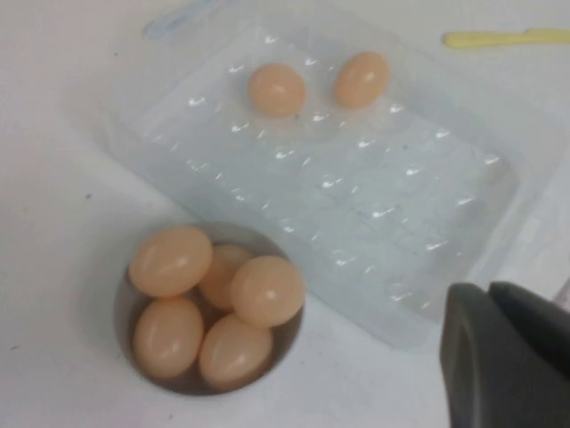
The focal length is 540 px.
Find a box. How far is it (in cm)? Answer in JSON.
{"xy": [374, 214], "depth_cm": 43.8}
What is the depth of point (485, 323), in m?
0.09
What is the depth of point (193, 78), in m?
0.51
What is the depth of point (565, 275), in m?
0.42
